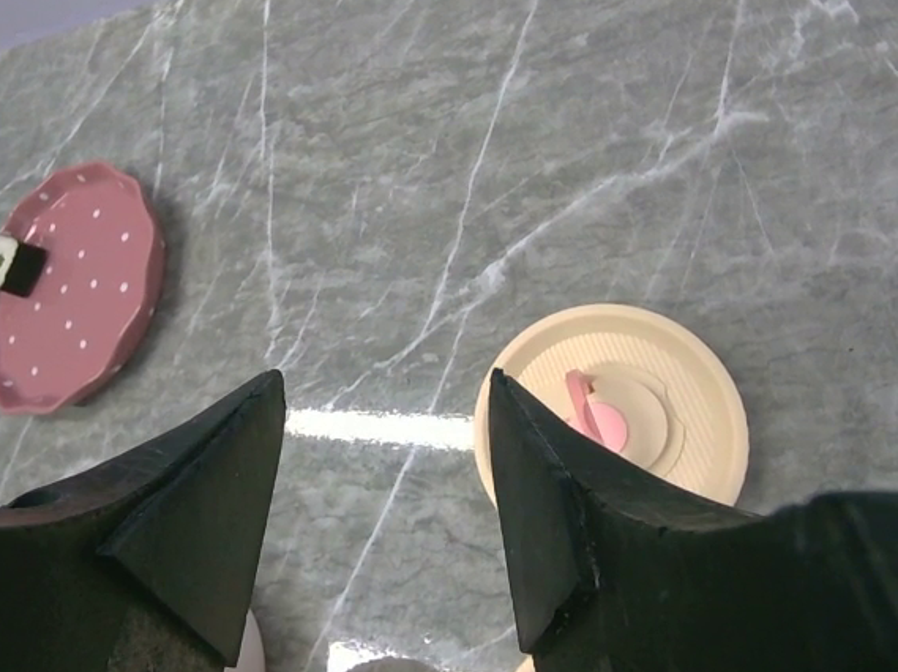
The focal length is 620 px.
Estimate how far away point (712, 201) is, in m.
0.29
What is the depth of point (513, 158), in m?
0.35
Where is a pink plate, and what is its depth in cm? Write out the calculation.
Position in the image: (43, 349)
Endpoints: (9, 412), (124, 175)
Apparent size = √((124 − 9)² + (412 − 175)²) = 263 px
Real size ≈ 18.9 cm
Depth = focal length × real size / apparent size = 620 × 18.9 / 263 = 44.6 cm
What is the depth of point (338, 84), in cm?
41.8
